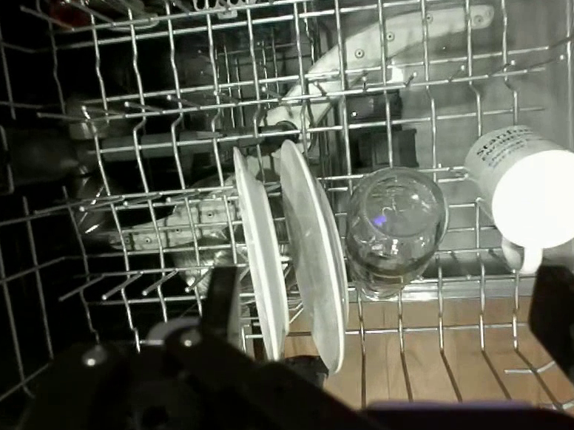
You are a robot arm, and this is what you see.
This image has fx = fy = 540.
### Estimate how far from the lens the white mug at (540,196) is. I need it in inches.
16.5in

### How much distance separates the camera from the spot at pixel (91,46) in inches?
22.7in

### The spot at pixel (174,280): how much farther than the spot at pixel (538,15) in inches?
3.3in

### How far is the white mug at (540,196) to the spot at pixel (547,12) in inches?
7.9in

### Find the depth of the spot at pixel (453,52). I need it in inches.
21.2in

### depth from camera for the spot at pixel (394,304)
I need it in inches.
22.6in

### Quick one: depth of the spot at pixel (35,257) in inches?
22.2in

